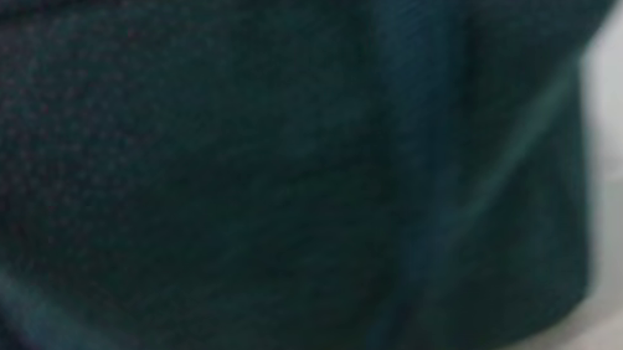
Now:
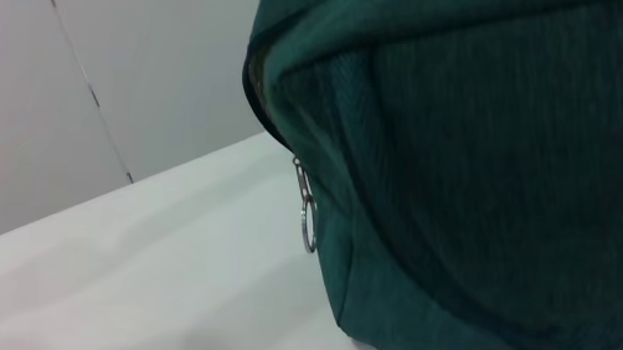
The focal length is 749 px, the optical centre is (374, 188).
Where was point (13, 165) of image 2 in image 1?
out of view
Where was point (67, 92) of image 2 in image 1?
out of view
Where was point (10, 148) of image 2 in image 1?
out of view
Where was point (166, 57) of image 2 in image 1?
out of view
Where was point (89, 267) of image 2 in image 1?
out of view
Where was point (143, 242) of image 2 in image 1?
out of view
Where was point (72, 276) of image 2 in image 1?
out of view
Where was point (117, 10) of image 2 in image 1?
out of view
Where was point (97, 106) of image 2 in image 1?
out of view
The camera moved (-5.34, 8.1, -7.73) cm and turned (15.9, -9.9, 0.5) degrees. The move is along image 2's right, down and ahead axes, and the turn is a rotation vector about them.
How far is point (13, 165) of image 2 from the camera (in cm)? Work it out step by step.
In image 1: out of view, so can't triangulate
Depth ~ 116.3 cm
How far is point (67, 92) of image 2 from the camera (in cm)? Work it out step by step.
In image 1: out of view, so can't triangulate
Depth ~ 116.8 cm
